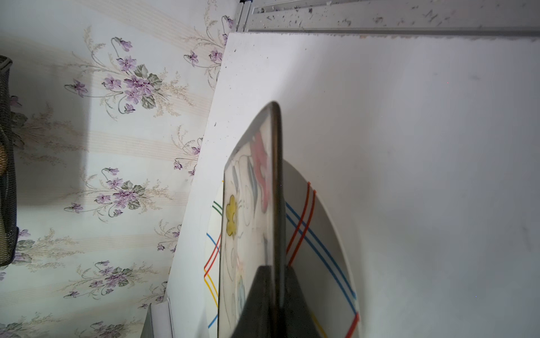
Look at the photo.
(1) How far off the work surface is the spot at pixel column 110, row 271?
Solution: Approx. 4.8 in.
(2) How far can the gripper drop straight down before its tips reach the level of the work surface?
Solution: Approx. 2.8 in.
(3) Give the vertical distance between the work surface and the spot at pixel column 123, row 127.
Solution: Approx. 5.0 in.
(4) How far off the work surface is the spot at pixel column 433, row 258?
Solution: Approx. 0.0 in.
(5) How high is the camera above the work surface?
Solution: Approx. 5.4 in.
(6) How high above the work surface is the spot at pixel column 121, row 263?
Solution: Approx. 4.0 in.
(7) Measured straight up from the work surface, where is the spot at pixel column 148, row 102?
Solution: Approx. 3.7 in.
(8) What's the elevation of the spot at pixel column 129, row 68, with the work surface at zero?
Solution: Approx. 5.0 in.
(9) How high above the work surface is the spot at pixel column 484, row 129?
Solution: Approx. 0.0 in.
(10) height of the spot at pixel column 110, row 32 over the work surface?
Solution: Approx. 6.1 in.
